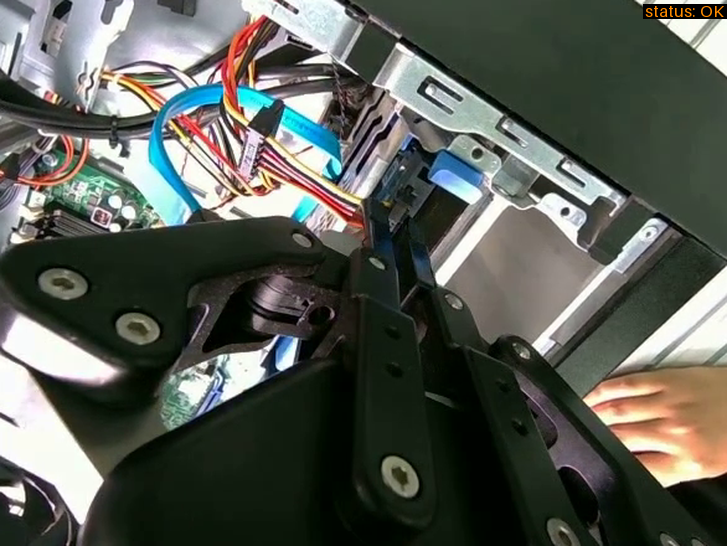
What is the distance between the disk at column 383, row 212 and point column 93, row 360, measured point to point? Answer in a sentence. The disk at column 383, row 212 and point column 93, row 360 are 10.0 centimeters apart.
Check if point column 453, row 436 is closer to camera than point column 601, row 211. yes
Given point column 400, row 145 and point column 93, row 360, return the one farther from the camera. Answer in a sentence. Of point column 400, row 145 and point column 93, row 360, the more remote from the camera is point column 400, row 145.
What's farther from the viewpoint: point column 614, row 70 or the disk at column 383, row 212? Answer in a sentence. Between the disk at column 383, row 212 and point column 614, row 70, the one that lies farther from the camera is the disk at column 383, row 212.
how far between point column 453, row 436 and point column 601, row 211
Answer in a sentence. The real-world distance between point column 453, row 436 and point column 601, row 211 is approximately 10.0 centimeters.
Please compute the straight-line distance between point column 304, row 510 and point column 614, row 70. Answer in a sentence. The direct distance between point column 304, row 510 and point column 614, row 70 works out to 12.5 centimeters.
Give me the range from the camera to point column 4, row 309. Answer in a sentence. Seen from the camera, point column 4, row 309 lies at a depth of 6.3 centimeters.
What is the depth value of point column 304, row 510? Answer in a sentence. Measured from the camera, point column 304, row 510 is 6.4 centimeters away.
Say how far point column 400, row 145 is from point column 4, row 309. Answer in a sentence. The distance separating point column 400, row 145 and point column 4, row 309 is roughly 12.2 centimeters.
